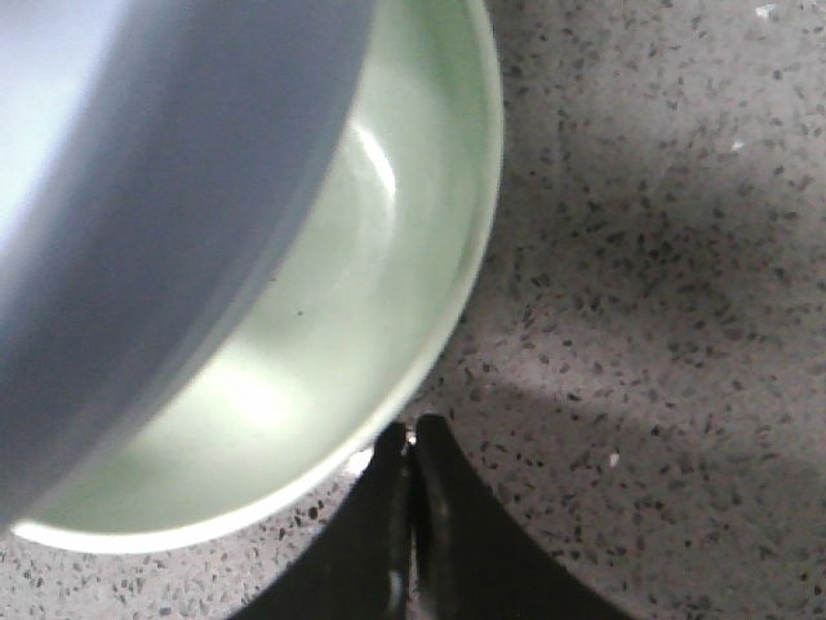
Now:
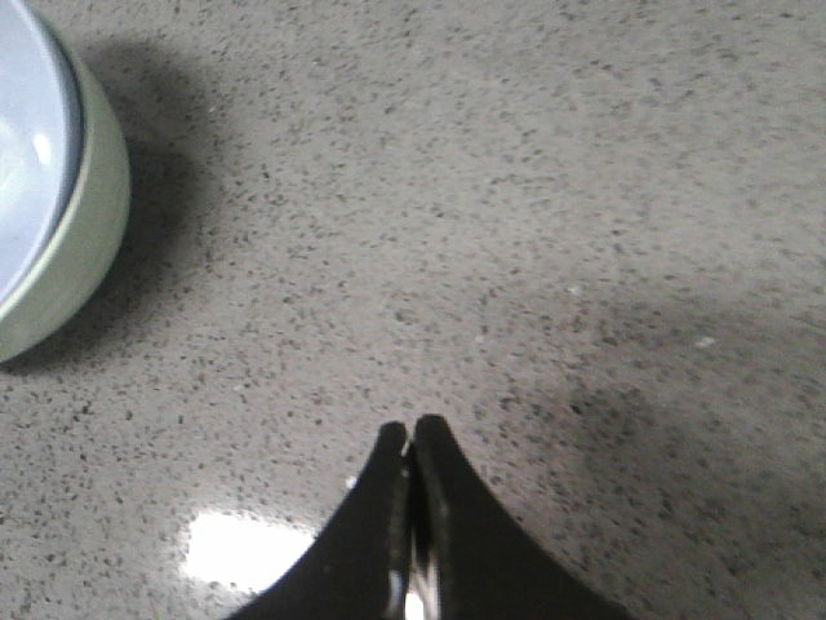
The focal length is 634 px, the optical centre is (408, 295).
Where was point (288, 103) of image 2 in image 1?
[708, 83]
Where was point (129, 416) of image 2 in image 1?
hidden
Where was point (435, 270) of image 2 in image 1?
out of view
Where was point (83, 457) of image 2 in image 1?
hidden
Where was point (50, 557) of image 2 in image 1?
out of view
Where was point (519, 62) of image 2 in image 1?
out of view
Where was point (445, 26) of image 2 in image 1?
out of view
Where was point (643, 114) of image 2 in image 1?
out of view
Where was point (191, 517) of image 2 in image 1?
out of view
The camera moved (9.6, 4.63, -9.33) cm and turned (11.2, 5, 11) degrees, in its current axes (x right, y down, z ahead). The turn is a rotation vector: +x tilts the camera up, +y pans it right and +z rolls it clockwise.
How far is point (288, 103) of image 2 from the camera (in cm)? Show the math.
Match in image 1: (708, 83)
Lens distortion: small
Without the rotation = (708, 83) rotated by (-11.2, -5, -11) degrees = (600, 175)
Parallax in x = 600 - 288 = 312 px
Pixels from centre = 600 - 408 = 192 px
Depth = (focal length * move right - pixels from centre * move ahead) / parallax = (634 * 9.6 - 192 * (-9.33)) / 312 = (6086.4 - (-1791.36)) / 312 = 7877.76 / 312 = 25.2 cm
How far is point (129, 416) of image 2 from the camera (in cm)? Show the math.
Match in image 1: hidden, so can't triangulate
Estimated depth: about 23.0 cm
